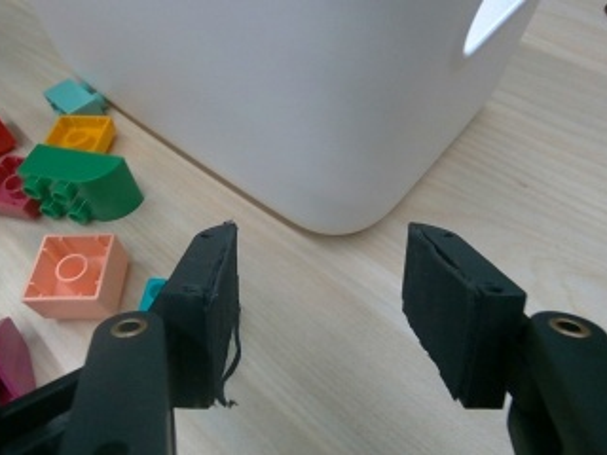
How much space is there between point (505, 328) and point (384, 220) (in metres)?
0.138

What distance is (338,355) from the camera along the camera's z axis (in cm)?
17.0

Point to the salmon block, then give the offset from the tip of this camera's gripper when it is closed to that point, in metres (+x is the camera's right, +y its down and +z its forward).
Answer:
[74,275], offset (-0.102, 0.014, 0.060)

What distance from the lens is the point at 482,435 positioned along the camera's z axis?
15.4cm

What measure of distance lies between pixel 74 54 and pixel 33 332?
0.159 m

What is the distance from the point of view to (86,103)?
0.239 m

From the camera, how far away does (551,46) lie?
29.6cm

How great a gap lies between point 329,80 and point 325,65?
20 millimetres

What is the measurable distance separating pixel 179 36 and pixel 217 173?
2.86 inches

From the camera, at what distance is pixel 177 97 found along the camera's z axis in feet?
0.610

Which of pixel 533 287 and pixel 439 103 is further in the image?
pixel 533 287

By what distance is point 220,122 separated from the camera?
17.4 centimetres

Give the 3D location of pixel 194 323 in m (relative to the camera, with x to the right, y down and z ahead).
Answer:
(-0.018, 0.016, 0.069)

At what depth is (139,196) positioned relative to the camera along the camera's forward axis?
0.693 feet

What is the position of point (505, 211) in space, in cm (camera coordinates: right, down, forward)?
(10.2, -0.8, 21.2)

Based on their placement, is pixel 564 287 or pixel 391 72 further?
pixel 564 287

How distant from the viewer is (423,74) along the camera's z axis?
0.373 feet
